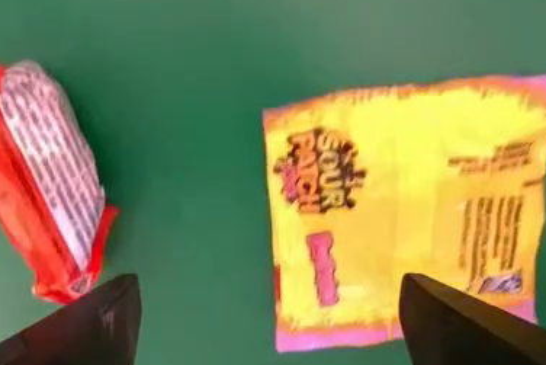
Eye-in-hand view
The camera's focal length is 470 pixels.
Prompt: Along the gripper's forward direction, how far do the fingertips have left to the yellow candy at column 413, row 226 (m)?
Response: ~0.027 m

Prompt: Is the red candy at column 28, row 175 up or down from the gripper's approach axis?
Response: Up

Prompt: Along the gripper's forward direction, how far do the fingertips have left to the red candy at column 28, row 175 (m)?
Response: ~0.016 m

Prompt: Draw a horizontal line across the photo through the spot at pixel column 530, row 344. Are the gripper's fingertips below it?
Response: No

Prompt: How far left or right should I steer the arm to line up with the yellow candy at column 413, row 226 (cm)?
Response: 4.1 cm to the right

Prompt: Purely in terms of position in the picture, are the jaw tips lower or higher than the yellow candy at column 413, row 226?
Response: Lower

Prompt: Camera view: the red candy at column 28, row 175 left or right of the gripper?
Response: Left

